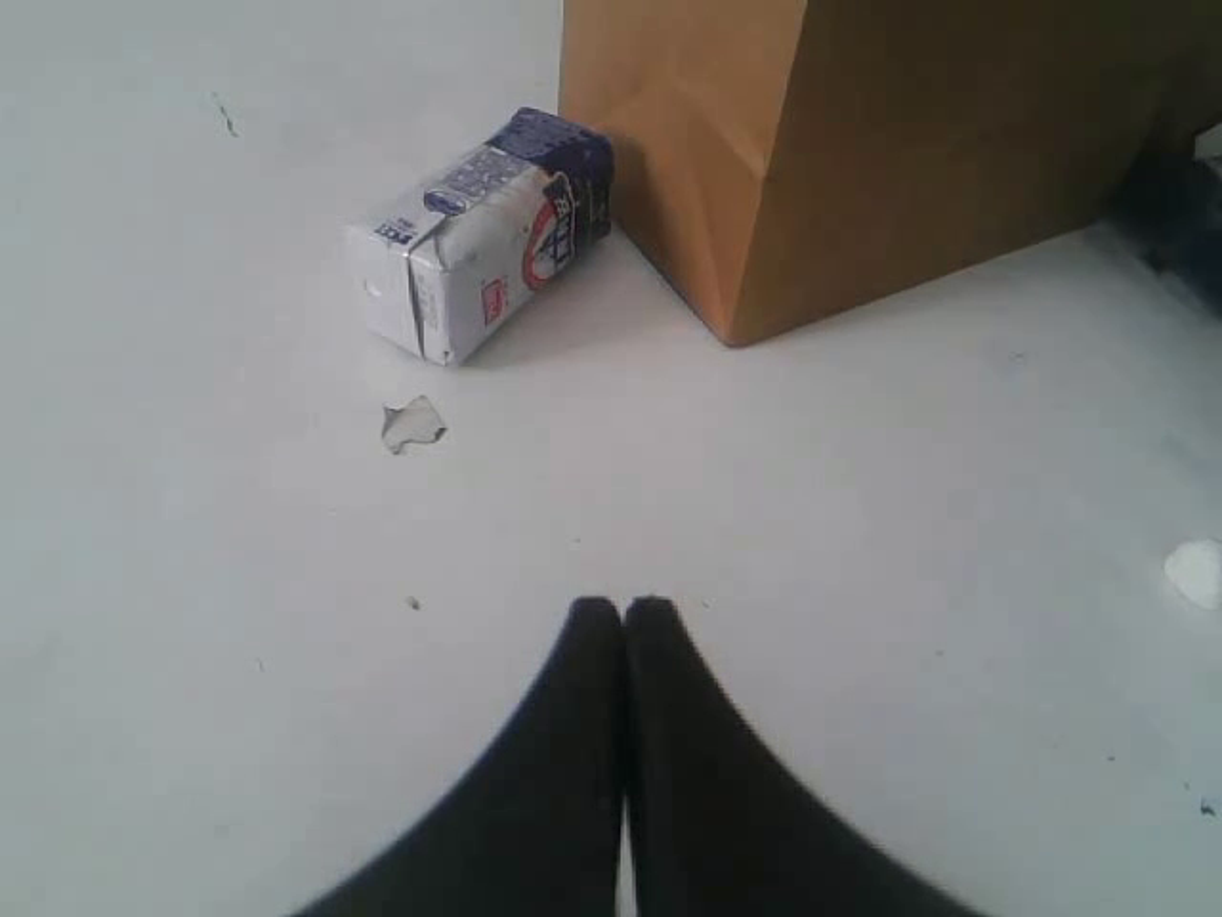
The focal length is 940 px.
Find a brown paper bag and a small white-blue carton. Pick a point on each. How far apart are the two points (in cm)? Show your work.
Brown paper bag: pixel (898, 132), depth ≈ 30.4 cm
Small white-blue carton: pixel (478, 260), depth ≈ 30.6 cm
Difference in the image plane ≈ 14.2 cm
Depth difference = 30.6 - 30.4 = 0.2 cm
Total distance = √(difference in the image plane² + depth difference²) = √(14.2² + 0.2²) = 14.2 cm
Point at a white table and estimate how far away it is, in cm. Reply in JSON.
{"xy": [919, 612], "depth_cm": 27.2}
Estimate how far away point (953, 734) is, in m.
0.246
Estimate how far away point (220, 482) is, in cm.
28.7
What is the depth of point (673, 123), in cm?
33.1
